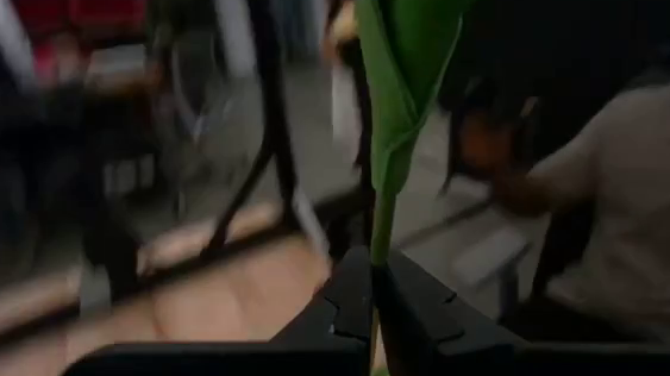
What is the depth value of the person at pixel x=640, y=208?
0.64 m
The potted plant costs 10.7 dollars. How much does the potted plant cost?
10.7 dollars
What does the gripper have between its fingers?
A thin green stem
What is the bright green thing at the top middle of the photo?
It looks like a folded green leaf on a thin stem.
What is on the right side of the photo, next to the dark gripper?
A blurry person in a light top
Can you tell how far the spot at pixel x=62, y=38 is from the camera?
2.69 m
What is the Euclidean distance between the person at pixel x=640, y=208 and the spot at pixel x=62, y=38?
3.32 m
